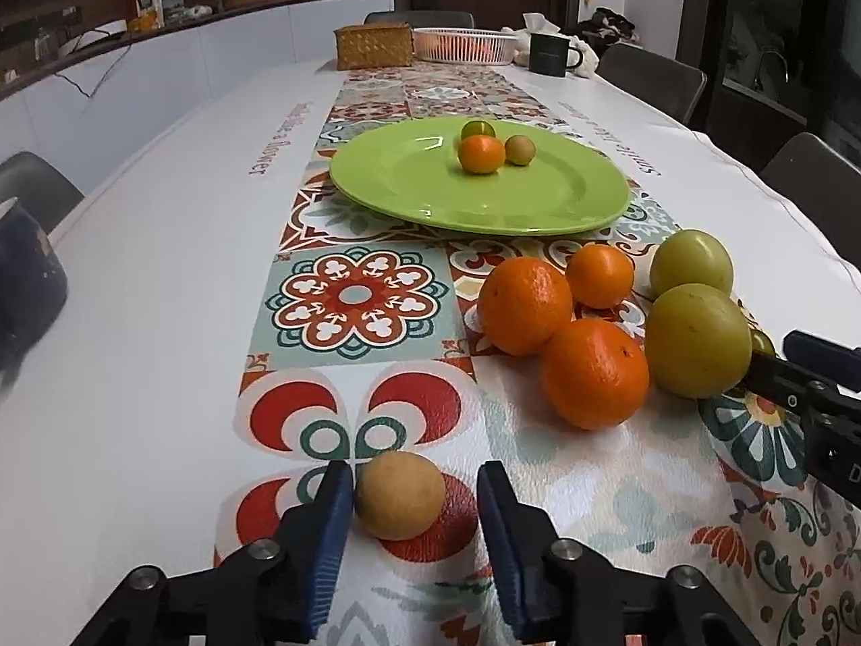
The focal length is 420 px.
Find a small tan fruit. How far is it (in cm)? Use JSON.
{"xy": [402, 488], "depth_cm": 11.3}
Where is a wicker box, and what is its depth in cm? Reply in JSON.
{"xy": [364, 43], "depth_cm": 64.4}
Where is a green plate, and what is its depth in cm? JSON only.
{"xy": [402, 168], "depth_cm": 29.0}
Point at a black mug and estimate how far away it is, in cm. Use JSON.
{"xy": [548, 59], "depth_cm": 65.8}
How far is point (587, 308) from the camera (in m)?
0.192
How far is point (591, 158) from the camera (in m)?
0.286
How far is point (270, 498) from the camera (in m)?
0.134
